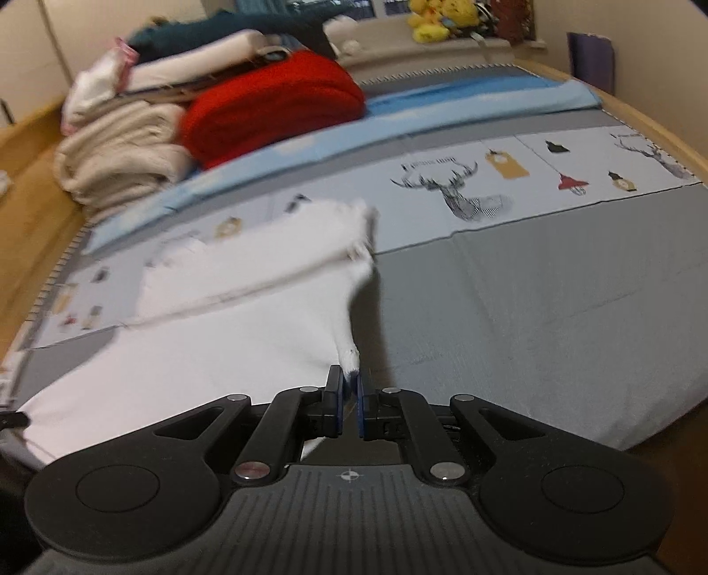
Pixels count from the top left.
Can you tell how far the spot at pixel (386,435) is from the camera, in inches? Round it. The distance between the lens and the spot at pixel (386,435) is 4in.
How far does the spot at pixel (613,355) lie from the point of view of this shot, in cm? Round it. The spot at pixel (613,355) has a depth from the camera of 30cm.
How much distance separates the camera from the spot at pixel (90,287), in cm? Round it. The distance between the lens and the spot at pixel (90,287) is 73cm.
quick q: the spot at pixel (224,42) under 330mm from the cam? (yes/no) No.
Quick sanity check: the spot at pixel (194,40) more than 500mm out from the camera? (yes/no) Yes.
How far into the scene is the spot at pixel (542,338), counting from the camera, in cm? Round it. The camera sees the spot at pixel (542,338) at a depth of 35cm.
